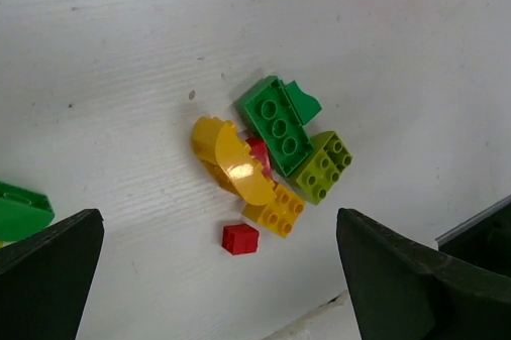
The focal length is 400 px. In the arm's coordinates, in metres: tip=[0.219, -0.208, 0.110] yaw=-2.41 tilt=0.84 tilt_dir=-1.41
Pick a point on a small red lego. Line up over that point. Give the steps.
Small red lego: at (239, 236)
Going straight down, the gripper lands at: (135, 171)
Gap right in the picture ≈ 0.065 m
Gap up in the picture ≈ -0.050 m
Picture right, in the arm's axes = (cos(yaw), sin(yaw)) = (cos(-2.41), sin(-2.41)) = (-0.744, -0.668)
Picture up, in the arm's axes = (-sin(yaw), cos(yaw)) = (0.668, -0.744)
Move = gap right · picture right + gap up · picture up = 0.065 · (-0.744, -0.668) + (-0.050) · (0.668, -0.744) = (-0.082, -0.006) m
Goal = tip + move = (0.219, -0.208) + (-0.082, -0.006) = (0.137, -0.214) m
Distance to move = √((-0.082)² + (-0.006)²) = 0.082 m
Lined up already (within 0.02 m)? 0.082 ≥ 0.02, so no
